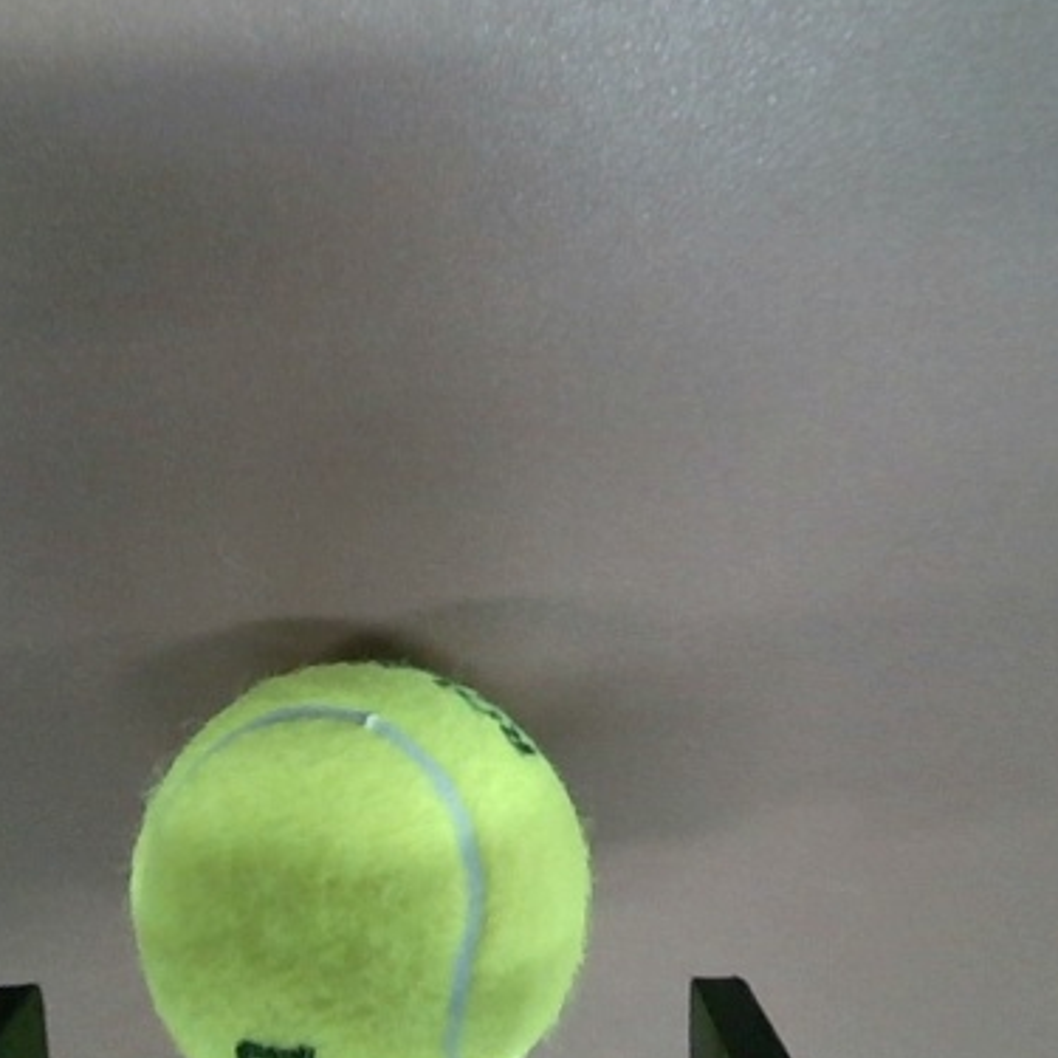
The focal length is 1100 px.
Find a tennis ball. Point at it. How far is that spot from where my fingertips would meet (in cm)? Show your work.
Where the fingertips would meet: pixel (369, 1000), depth ≈ 16.4 cm
Tennis ball: pixel (362, 867), depth ≈ 13.9 cm
Forward = object depth − fingertip depth = 13.9 − 16.4 = -2.5 cm
Right of the fingertips ≈ 0.1 cm
Down from the fingertips ≈ -2.6 cm
Distance = √(forward² + right² + down²) = √((-2.5)² + 0.1² + (-2.6)²) = 3.6 cm
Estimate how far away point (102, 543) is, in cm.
17.3
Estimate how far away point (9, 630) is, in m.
0.178
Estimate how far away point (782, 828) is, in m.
0.203
